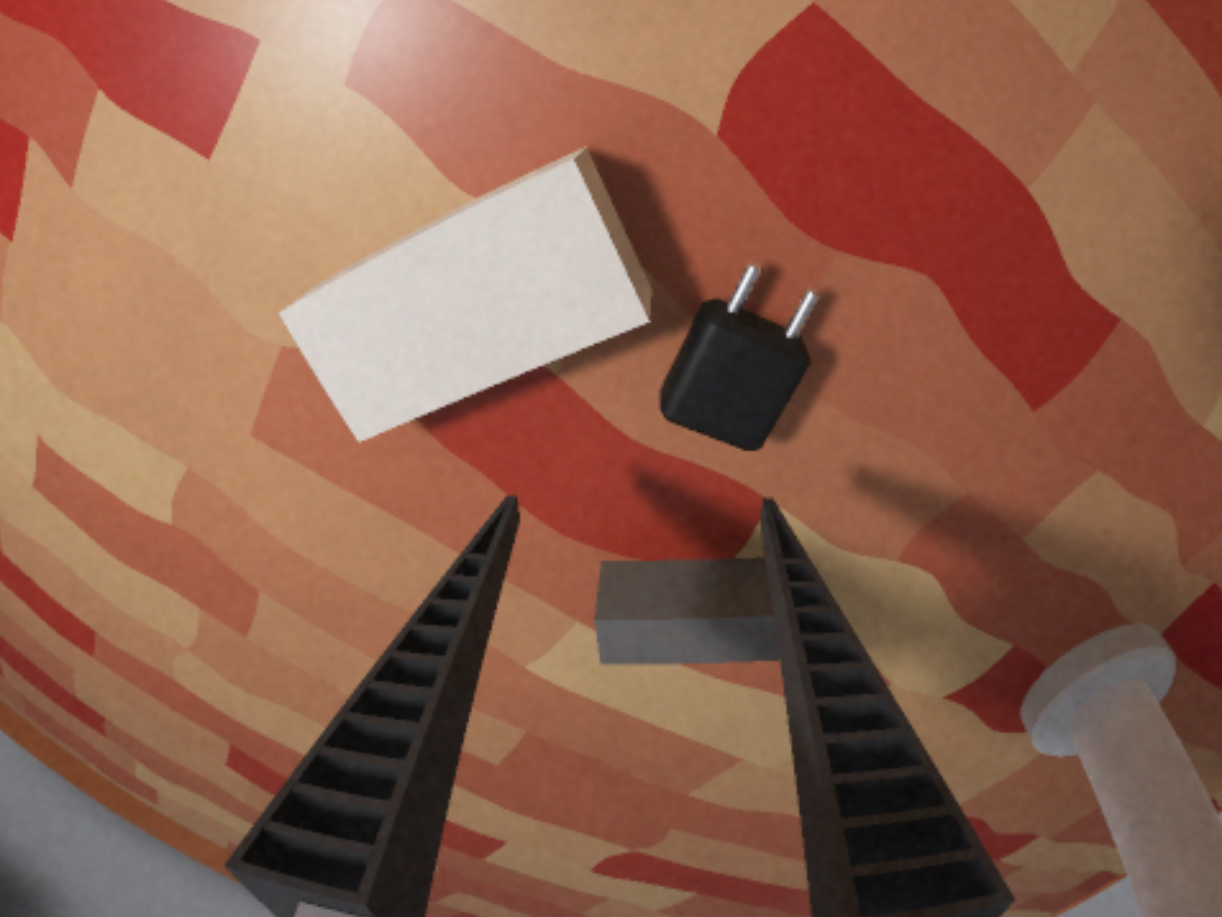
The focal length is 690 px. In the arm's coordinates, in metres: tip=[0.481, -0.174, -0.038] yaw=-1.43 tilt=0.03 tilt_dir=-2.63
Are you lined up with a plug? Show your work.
Plug: at (736, 370)
Where the gripper would land: (644, 420)
Gap right in the picture: about 0.026 m
Gap up in the picture: about 0.028 m
Picture right, in the arm's axes = (cos(yaw), sin(yaw)) = (cos(-1.43), sin(-1.43)) = (0.140, -0.990)
Picture up, in the arm's axes = (-sin(yaw), cos(yaw)) = (0.990, 0.140)
Move = gap right * picture right + gap up * picture up = 0.026 * (0.140, -0.990) + 0.028 * (0.990, 0.140) = (0.031, -0.022) m
Goal = tip + move = (0.481, -0.174) + (0.031, -0.022) = (0.512, -0.196) m
Distance to move = sqrt(0.031^2 + (-0.022)^2) = 0.038 m
Lined up (within 0.02 m)? 0.038 >= 0.02, so no
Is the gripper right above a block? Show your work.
Block: at (685, 610)
Where the gripper would land: (644, 420)
Gap right in the picture: about 0.013 m
Gap up in the picture: about -0.059 m
Picture right, in the arm's axes = (cos(yaw), sin(yaw)) = (cos(-1.43), sin(-1.43)) = (0.140, -0.990)
Picture up, in the arm's axes = (-sin(yaw), cos(yaw)) = (0.990, 0.140)
Move = gap right * picture right + gap up * picture up = 0.013 * (0.140, -0.990) + (-0.059) * (0.990, 0.140) = (-0.057, -0.021) m
Goal = tip + move = (0.481, -0.174) + (-0.057, -0.021) = (0.424, -0.195) m
Distance to move = sqrt((-0.057)^2 + (-0.021)^2) = 0.061 m
Lined up (within 0.02 m)? 0.061 >= 0.02, so no
